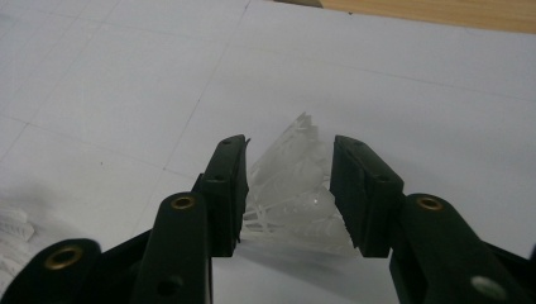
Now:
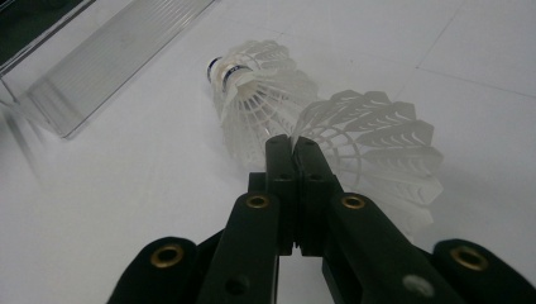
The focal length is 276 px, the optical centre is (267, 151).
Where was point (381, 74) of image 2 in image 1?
[130, 180]
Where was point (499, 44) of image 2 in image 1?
[237, 133]
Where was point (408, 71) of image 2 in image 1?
[157, 174]
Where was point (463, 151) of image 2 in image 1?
hidden
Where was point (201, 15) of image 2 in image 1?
out of view
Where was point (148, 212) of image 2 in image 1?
out of view
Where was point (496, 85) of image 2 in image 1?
hidden
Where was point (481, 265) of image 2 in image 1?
on the gripper
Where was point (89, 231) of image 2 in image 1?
out of view
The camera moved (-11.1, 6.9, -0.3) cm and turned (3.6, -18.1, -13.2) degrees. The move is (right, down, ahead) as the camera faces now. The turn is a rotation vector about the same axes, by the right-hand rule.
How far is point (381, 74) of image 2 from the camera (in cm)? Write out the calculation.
Same point in image 1: (130, 180)
Lens distortion: small
Without the rotation = (130, 180) rotated by (-3.6, 18.1, 13.2) degrees = (221, 174)
Disparity in x = 221 − 381 = -160 px
Pixels from centre = 221 − 267 = -46 px
Depth = (focal length × move right − pixels from centre × move ahead) ÷ disparity = (276 × (-11.1) − (-46) × (-0.3)) ÷ (-160) = (-3063.6 − 13.8) ÷ (-160) = -3077.4 ÷ (-160) = 19.2 cm
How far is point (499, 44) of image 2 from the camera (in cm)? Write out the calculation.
Same point in image 1: (237, 133)
Lens distortion: small
Without the rotation = (237, 133) rotated by (-3.6, 18.1, 13.2) degrees = (327, 154)
Disparity in x = 327 − 499 = -172 px
Pixels from centre = 327 − 267 = 60 px
Depth = (focal length × move right − pixels from centre × move ahead) ÷ disparity = (276 × (-11.1) − 60 × (-0.3)) ÷ (-172) = (-3063.6 − (-18)) ÷ (-172) = -3045.6 ÷ (-172) = 17.7 cm
